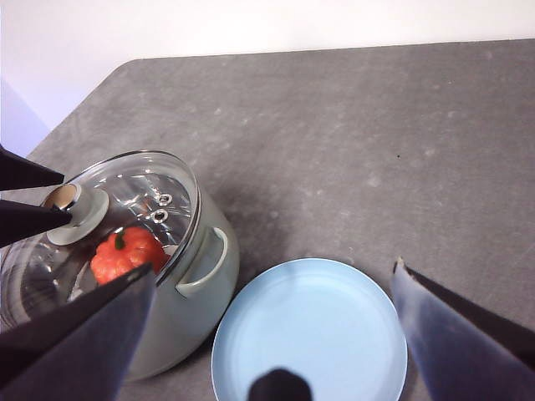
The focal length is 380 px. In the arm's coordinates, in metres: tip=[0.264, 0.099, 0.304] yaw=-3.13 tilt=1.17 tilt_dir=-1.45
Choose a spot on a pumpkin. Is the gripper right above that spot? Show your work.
Pumpkin: pixel (127, 253)
Going straight down, the gripper lands: below the image
Offset right in the image ~ -0.212 m
Offset up in the image ~ 0.177 m
Image right, in the arm's axes = (cos(yaw), sin(yaw)) = (cos(-3.13), sin(-3.13)) = (-1.000, -0.012)
Image up, in the arm's axes = (-sin(yaw), cos(yaw)) = (0.012, -1.000)
Move = offset right * image right + offset up * image up = -0.212 * (-1.000, -0.012) + 0.177 * (0.012, -1.000) = (0.214, -0.174) m
New position = tip + move = (0.264, 0.099) + (0.214, -0.174) = (0.478, -0.075) m
Distance to move = sqrt(0.214**2 + (-0.174)**2) = 0.276 m
Lined up (within 0.02 m)? 0.276 >= 0.02, so no
